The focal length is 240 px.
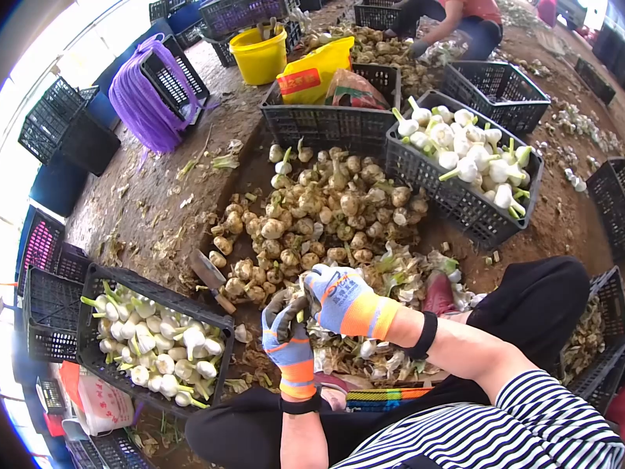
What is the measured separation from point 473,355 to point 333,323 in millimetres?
202

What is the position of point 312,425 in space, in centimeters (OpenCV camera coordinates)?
(-0.8, 29.1, 28.5)

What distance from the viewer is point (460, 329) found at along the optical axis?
0.269 meters

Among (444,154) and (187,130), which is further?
(187,130)

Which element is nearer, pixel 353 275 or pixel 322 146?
pixel 353 275

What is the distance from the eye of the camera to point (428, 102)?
23.71 inches

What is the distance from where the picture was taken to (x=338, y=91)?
637 millimetres

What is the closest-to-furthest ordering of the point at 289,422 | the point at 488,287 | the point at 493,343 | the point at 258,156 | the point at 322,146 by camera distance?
the point at 493,343 → the point at 289,422 → the point at 488,287 → the point at 322,146 → the point at 258,156

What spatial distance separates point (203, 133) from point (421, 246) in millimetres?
947

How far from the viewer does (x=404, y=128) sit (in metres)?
0.559

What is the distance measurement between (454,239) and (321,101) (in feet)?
2.086

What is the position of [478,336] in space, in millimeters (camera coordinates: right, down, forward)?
(224, 138, 249)

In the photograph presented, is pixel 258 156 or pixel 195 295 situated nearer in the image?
pixel 195 295

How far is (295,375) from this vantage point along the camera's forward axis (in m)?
0.301

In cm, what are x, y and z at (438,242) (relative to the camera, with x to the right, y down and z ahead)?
(38.7, 2.3, 67.3)

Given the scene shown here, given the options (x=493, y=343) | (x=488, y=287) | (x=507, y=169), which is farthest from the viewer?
(x=488, y=287)

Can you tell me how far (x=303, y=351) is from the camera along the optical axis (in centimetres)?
31.4

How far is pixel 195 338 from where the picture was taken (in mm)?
462

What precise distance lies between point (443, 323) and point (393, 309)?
7.7 centimetres

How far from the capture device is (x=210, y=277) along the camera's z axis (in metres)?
0.702

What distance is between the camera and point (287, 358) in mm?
306

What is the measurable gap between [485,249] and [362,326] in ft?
1.878

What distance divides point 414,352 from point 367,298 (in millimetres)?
103
